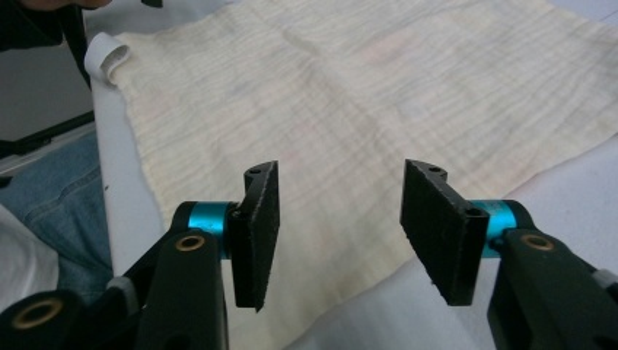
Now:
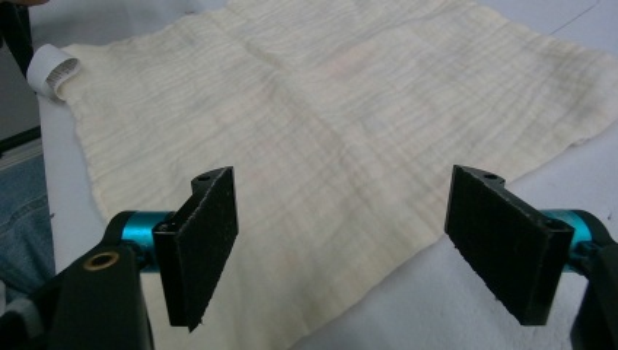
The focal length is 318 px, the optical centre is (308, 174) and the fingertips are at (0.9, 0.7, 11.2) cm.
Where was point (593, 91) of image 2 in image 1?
out of view
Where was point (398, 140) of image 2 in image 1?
[433, 126]
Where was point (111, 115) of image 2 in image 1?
[158, 98]
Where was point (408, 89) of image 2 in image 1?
[445, 76]
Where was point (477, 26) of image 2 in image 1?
[519, 13]
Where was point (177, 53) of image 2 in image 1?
[217, 41]
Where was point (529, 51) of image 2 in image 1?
[576, 38]
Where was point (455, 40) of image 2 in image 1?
[495, 27]
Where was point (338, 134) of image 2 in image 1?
[373, 119]
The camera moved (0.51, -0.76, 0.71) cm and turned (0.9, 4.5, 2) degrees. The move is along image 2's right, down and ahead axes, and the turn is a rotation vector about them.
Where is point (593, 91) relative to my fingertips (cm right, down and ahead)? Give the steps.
Match in image 1: out of view, so can't triangulate
Depth by eye ≈ 17.6 cm
Right of the camera ≈ 16.0 cm
Down from the camera ≈ -4.6 cm
From the fingertips = (right, down, depth) - fingertips = (16.0, -4.6, 17.6) - (0.9, 0.7, 11.2) = (15.1, -5.3, 6.4) cm
If I closed now, would that point be between the fingertips? no
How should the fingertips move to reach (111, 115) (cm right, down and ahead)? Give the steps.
Match in image 1: (158, 98)
Lens distortion: small, but the shift is too small to rely on once the turn is undone
Depth by eye ≈ 22.4 cm
Right of the camera = (x - centre x) × depth / focal length = (111 - 308) × 22.4 / 318 = -13.9 cm
Down from the camera = (y - centre y) × depth / focal length = (115 - 174) × 22.4 / 318 = -4.2 cm
From the fingertips = (right, down, depth) - fingertips = (-13.9, -4.2, 22.4) - (0.9, 0.7, 11.2) = (-14.8, -4.9, 11.2) cm
If I closed now, would that point be between the fingertips? no
